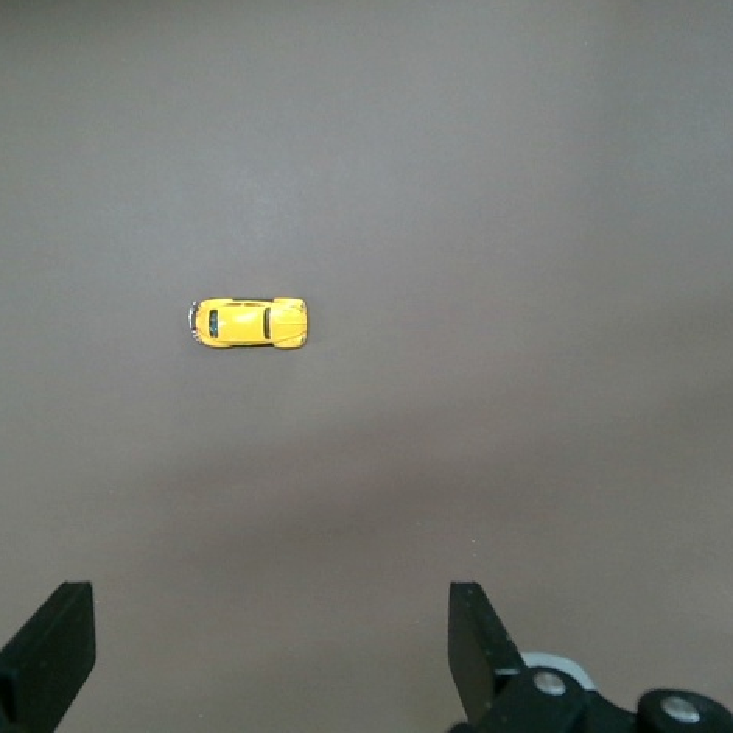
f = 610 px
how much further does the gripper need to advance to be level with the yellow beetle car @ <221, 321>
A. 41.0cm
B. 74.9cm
A
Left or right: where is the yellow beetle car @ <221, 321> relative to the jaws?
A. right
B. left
B
